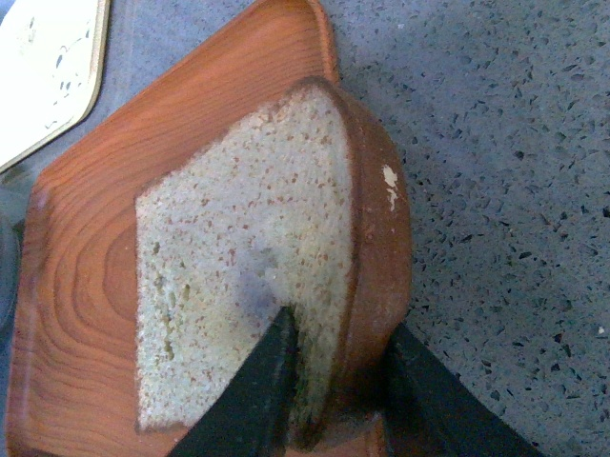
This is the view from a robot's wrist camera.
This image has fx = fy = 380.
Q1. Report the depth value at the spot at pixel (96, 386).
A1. Approx. 23.2 cm.

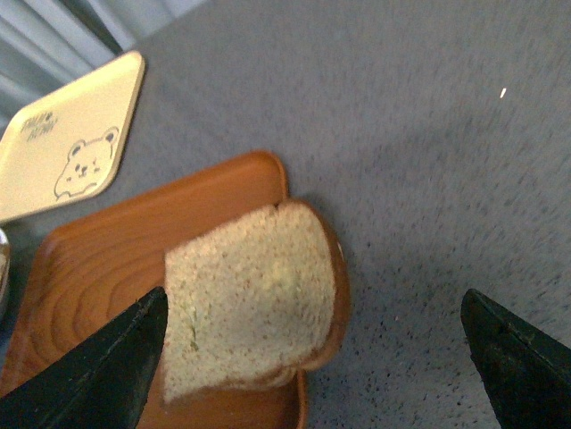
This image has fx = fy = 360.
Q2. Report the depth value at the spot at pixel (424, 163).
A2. Approx. 24.3 cm.

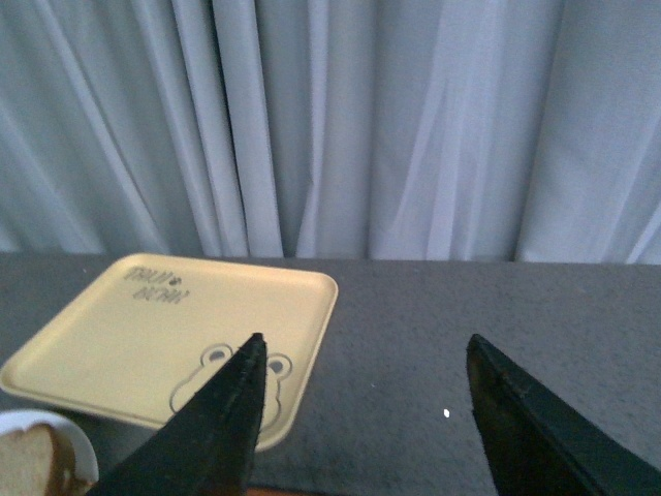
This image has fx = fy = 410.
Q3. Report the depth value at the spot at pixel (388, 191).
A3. Approx. 47.0 cm.

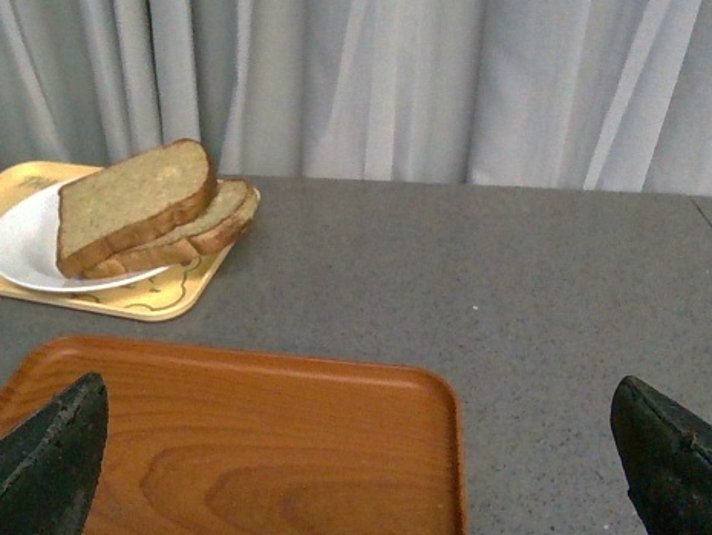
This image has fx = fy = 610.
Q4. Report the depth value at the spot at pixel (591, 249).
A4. Approx. 59.2 cm.

